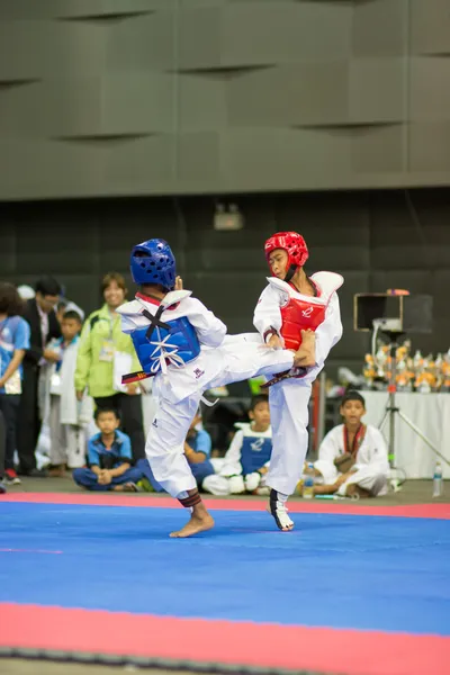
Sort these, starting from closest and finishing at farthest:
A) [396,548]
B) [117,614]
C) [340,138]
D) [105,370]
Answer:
[117,614] < [396,548] < [105,370] < [340,138]

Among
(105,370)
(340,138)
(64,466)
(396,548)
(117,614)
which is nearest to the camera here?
(117,614)

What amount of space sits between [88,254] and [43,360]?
593 centimetres

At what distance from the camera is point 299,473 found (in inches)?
336

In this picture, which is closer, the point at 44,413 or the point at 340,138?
the point at 44,413

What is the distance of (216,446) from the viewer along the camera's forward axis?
1655cm

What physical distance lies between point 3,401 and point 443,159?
21.3 feet

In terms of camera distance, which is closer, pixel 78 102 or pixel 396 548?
pixel 396 548

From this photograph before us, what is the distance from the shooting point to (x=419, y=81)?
1777cm

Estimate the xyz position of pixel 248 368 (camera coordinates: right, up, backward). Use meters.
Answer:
(0.10, -0.14, -8.09)

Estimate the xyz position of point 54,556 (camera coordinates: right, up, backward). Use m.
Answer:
(-0.67, -0.86, -7.01)

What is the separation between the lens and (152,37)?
1883cm

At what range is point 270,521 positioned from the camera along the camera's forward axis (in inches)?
365

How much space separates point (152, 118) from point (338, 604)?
13.8 m

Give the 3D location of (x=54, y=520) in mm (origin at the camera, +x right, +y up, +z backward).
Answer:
(-880, -943, -9197)

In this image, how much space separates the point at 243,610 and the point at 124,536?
2840mm

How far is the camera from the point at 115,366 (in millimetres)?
12597

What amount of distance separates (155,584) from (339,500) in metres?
5.61

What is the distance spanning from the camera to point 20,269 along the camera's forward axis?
20853 mm

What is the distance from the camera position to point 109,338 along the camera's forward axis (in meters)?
12.9

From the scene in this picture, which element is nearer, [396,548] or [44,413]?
[396,548]

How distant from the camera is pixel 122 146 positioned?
19017 millimetres

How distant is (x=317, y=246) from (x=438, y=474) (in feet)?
25.6
